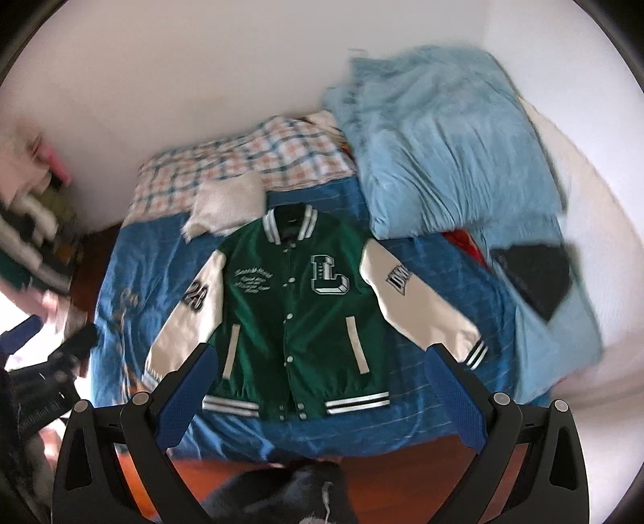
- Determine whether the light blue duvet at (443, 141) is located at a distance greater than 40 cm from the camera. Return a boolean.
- True
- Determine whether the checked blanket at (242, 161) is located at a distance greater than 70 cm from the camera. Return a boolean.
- True
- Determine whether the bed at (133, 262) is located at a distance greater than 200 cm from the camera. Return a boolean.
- False
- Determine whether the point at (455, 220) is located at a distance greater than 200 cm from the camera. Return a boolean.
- False
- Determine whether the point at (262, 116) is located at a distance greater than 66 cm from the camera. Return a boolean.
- True
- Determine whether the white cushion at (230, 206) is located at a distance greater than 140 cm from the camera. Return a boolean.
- False
